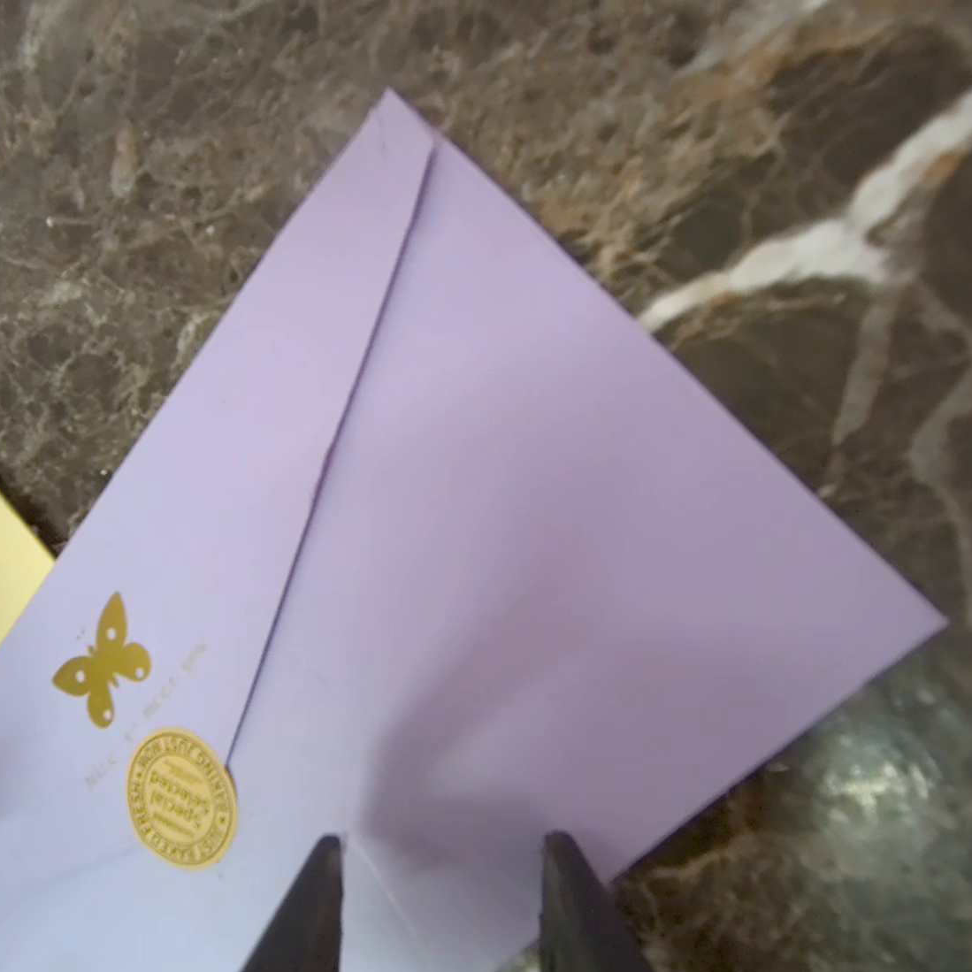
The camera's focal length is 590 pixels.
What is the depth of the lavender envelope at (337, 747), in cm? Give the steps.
Physical size ≈ 11.2 cm
Endpoints: (93, 510), (532, 936)
Apparent size = √((532 − 93)² + (936 − 510)²) = 612 px
Depth = focal length × physical size / apparent size = 590 × 11.2 / 612 = 10.8 cm
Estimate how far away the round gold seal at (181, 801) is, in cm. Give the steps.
Physical size ≈ 2.6 cm
Endpoints: (181, 729), (181, 866)
Apparent size = 866 − 729 = 137 px
Depth = focal length × physical size / apparent size = 590 × 2.6 / 137 = 11.2 cm
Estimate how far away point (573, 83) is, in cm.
8.9
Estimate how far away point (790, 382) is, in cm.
8.3
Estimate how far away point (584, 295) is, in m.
0.090
